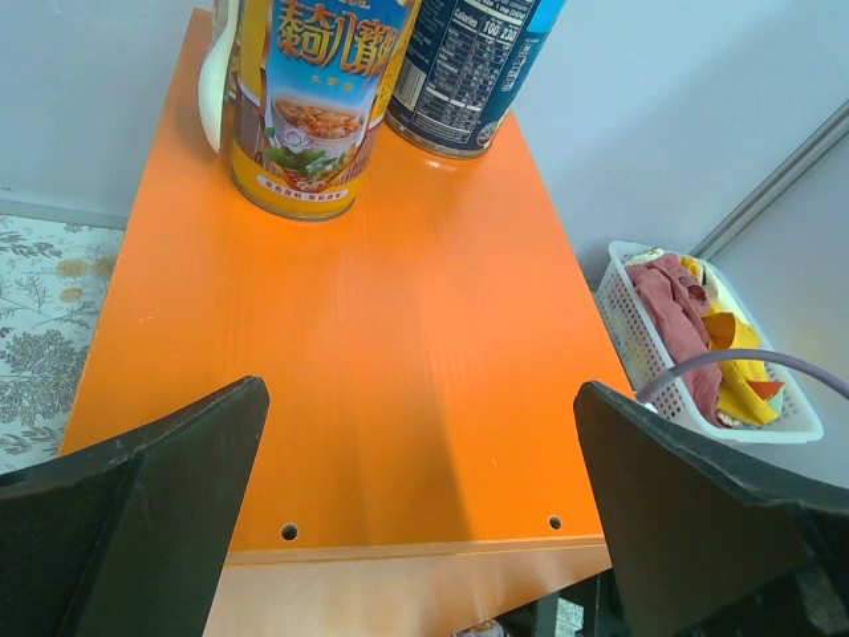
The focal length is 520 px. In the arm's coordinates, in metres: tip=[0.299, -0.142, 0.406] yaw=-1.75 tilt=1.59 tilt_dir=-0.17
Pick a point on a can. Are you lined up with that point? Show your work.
Can: pixel (313, 59)
Going straight down, the gripper lands at: (364, 464)
Error right in the image ≈ -0.053 m
Error up in the image ≈ 0.113 m
Image right, in the arm's axes = (cos(yaw), sin(yaw)) = (cos(-1.75), sin(-1.75)) = (-0.178, -0.984)
Image up, in the arm's axes = (-sin(yaw), cos(yaw)) = (0.984, -0.178)
Move = error right × image right + error up × image up = -0.053 × (-0.178, -0.984) + 0.113 × (0.984, -0.178) = (0.121, 0.032) m
New position = tip + move = (0.299, -0.142) + (0.121, 0.032) = (0.420, -0.110) m
Distance to move = √(0.121² + 0.032²) = 0.125 m
Lined up (within 0.02 m)? 0.125 ≥ 0.02, so no
